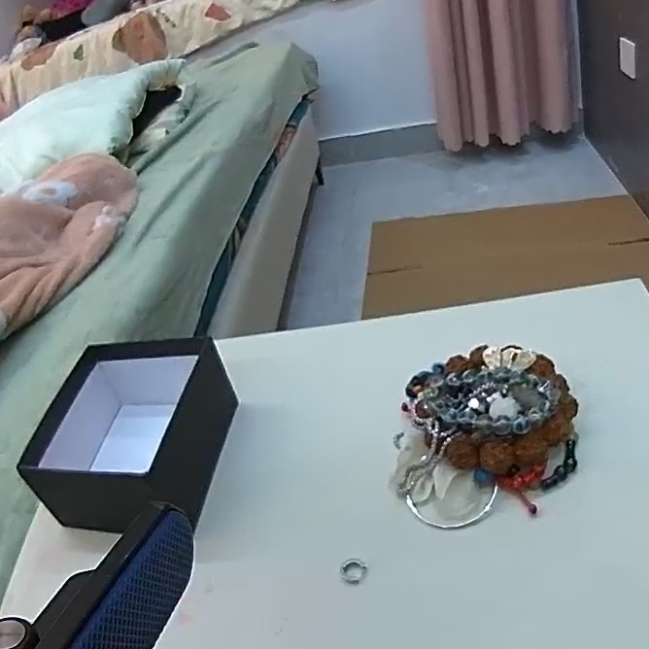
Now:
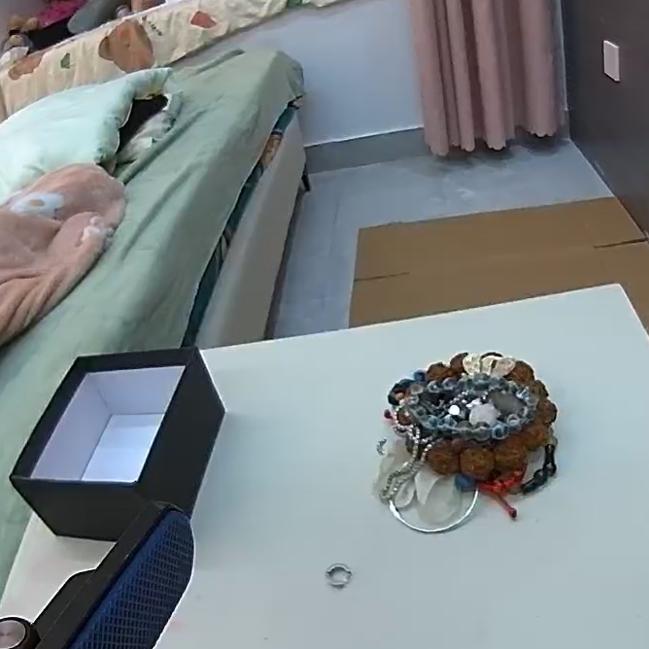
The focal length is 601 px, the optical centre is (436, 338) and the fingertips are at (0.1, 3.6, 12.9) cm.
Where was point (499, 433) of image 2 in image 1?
[520, 427]
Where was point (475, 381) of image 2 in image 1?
[495, 374]
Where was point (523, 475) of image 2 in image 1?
[543, 471]
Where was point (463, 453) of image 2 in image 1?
[483, 447]
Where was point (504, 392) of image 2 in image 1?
[525, 386]
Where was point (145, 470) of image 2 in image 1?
[155, 461]
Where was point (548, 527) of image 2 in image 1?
[566, 523]
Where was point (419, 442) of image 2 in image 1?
[437, 436]
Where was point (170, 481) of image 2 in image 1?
[180, 473]
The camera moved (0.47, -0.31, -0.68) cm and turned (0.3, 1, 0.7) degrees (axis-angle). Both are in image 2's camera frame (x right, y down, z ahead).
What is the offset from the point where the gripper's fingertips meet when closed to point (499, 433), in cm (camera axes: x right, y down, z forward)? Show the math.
In image 1: (520, 427)
Lens distortion: small
With the camera's turn undone = (520, 427) rotated by (-0.3, -1, -0.7) degrees = (510, 429)
Parallax in x = 510 − 499 = 11 px
Pixels from centre = 510 − 436 = 74 px
Depth = (focal length × move right − pixels from centre × move ahead) ÷ parallax = (601 × 0.47 − 74 × (-0.68)) ÷ 11 = (282.47 − (-50.32)) ÷ 11 = 332.79 ÷ 11 = 30.3 cm
Right of the camera = (x − centre x) × depth ÷ focal length = (499 − 436) × 30.3 ÷ 601 = 3.2 cm
Down from the camera = (y − centre y) × depth ÷ focal length = (433 − 338) × 30.3 ÷ 601 = 4.8 cm
From the fingertips = (right, down, depth) − fingertips = (3.2, 4.8, 30.3) − (0.1, 3.6, 12.9) = (3.1, 1.2, 17.4) cm
If I closed now, would that point be between the fingertips? no
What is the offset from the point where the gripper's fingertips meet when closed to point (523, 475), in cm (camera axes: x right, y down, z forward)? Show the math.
In image 1: (543, 471)
Lens distortion: too large to triangulate
Depth by eye ≈ 31.4 cm
Right of the camera ≈ 4.7 cm
Down from the camera ≈ 7.4 cm
From the fingertips = (right, down, depth) − fingertips = (4.7, 7.4, 31.4) − (0.1, 3.6, 12.9) = (4.6, 3.8, 18.5) cm
If I closed now, would that point be between the fingertips? no
